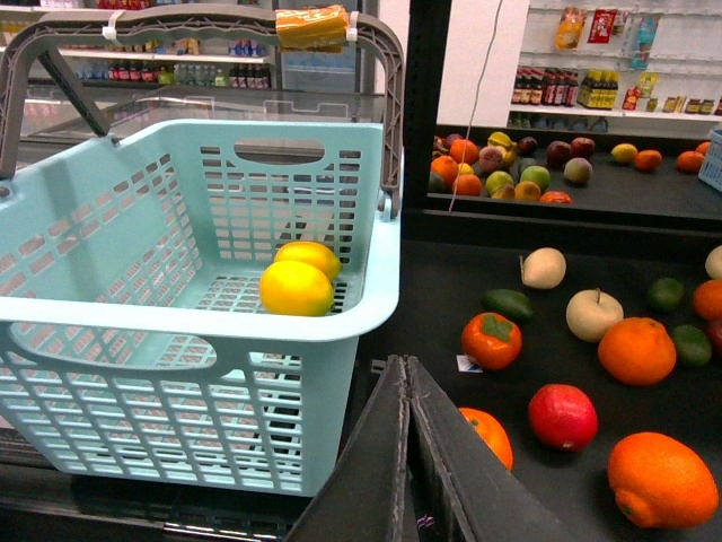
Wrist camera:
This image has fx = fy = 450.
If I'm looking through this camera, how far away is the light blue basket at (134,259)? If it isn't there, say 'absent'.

17.5 in.

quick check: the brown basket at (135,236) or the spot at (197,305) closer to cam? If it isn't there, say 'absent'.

absent

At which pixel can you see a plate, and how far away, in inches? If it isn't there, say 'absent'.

absent

